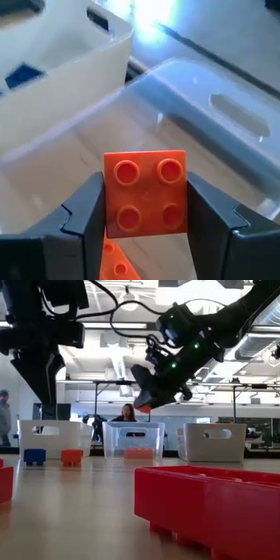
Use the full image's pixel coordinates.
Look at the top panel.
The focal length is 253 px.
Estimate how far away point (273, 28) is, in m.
2.071
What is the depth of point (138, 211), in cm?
9.0
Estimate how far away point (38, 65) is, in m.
0.344
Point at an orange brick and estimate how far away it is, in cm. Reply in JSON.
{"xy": [117, 263], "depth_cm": 17.5}
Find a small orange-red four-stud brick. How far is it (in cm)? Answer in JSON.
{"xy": [145, 194], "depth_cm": 9.2}
